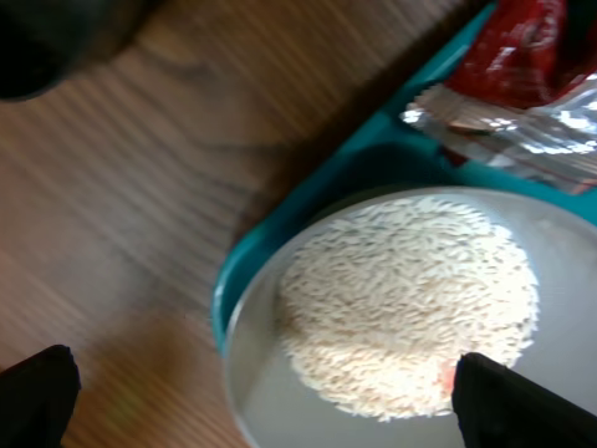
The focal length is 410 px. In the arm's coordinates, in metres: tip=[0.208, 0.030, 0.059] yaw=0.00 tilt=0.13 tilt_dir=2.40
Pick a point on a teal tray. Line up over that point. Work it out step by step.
Teal tray: pixel (387, 156)
Going straight down, the gripper lands at: (277, 265)
Error right in the image ≈ 0.035 m
Error up in the image ≈ 0.039 m
Image right, in the arm's axes = (cos(yaw), sin(yaw)) = (cos(0.00), sin(0.00)) = (1.000, 0.000)
Image up, in the arm's axes = (-sin(yaw), cos(yaw)) = (0.000, 1.000)
Move = error right × image right + error up × image up = 0.035 × (1.000, 0.000) + 0.039 × (0.000, 1.000) = (0.035, 0.039) m
Target = tip + move = (0.208, 0.030) + (0.035, 0.039) = (0.243, 0.069) m
Distance to move = √(0.035² + 0.039²) = 0.052 m
Lined up before moving (within 0.02 m)? 0.052 ≥ 0.02, so no
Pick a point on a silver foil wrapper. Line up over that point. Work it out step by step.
Silver foil wrapper: pixel (581, 143)
Going straight down, the gripper lands at: (277, 265)
Error right in the image ≈ 0.078 m
Error up in the image ≈ 0.049 m
Image right, in the arm's axes = (cos(yaw), sin(yaw)) = (cos(0.00), sin(0.00)) = (1.000, 0.000)
Image up, in the arm's axes = (-sin(yaw), cos(yaw)) = (0.000, 1.000)
Move = error right × image right + error up × image up = 0.078 × (1.000, 0.000) + 0.049 × (0.000, 1.000) = (0.078, 0.049) m
Target = tip + move = (0.208, 0.030) + (0.078, 0.049) = (0.286, 0.079) m
Distance to move = √(0.078² + 0.049²) = 0.092 m
Lined up before moving (within 0.02 m)? 0.092 ≥ 0.02, so no
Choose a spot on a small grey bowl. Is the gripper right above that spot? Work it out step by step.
Small grey bowl: pixel (592, 359)
Going straight down, the gripper lands at: (277, 265)
Error right in the image ≈ 0.108 m
Error up in the image ≈ -0.024 m
Image right, in the arm's axes = (cos(yaw), sin(yaw)) = (cos(0.00), sin(0.00)) = (1.000, 0.000)
Image up, in the arm's axes = (-sin(yaw), cos(yaw)) = (0.000, 1.000)
Move = error right × image right + error up × image up = 0.108 × (1.000, 0.000) + (-0.024) × (0.000, 1.000) = (0.108, -0.024) m
Target = tip + move = (0.208, 0.030) + (0.108, -0.024) = (0.316, 0.006) m
Distance to move = √(0.108² + (-0.024)²) = 0.111 m
Lined up (within 0.02 m)? 0.111 ≥ 0.02, so no
